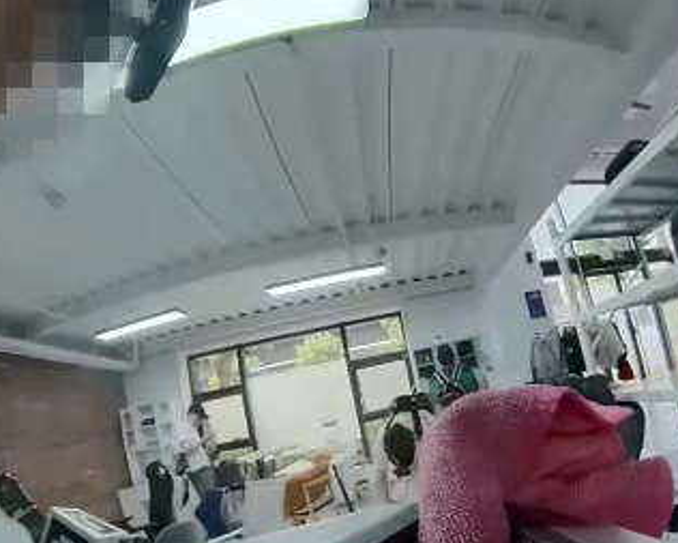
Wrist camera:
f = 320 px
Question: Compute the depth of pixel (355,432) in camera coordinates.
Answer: Its depth is about 15 ft.

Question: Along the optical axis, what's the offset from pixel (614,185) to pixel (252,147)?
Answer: About 4 ft further away.

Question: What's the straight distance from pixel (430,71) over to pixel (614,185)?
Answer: Roughly 4 ft in a straight line.

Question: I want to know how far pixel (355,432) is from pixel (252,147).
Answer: 13 ft or so.

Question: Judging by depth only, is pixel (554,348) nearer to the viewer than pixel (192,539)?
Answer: no

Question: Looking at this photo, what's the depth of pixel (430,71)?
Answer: I'd estimate 6 ft.

